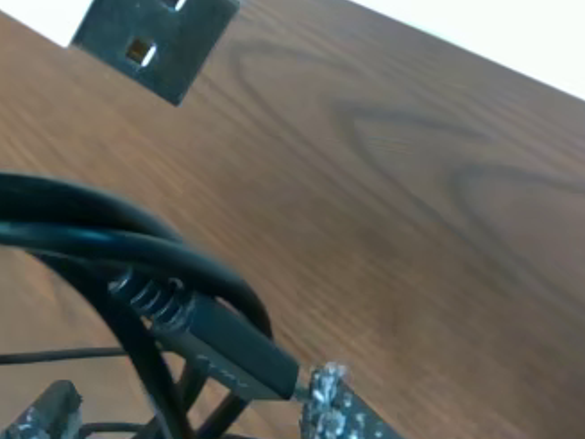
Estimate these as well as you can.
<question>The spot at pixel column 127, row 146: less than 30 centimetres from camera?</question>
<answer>No.</answer>
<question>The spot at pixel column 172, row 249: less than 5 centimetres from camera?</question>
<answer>No.</answer>
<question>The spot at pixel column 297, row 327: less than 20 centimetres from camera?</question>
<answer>No.</answer>
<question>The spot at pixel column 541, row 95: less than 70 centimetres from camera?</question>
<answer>Yes.</answer>
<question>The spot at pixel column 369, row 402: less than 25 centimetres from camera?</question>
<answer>No.</answer>
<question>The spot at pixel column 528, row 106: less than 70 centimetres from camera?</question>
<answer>Yes.</answer>
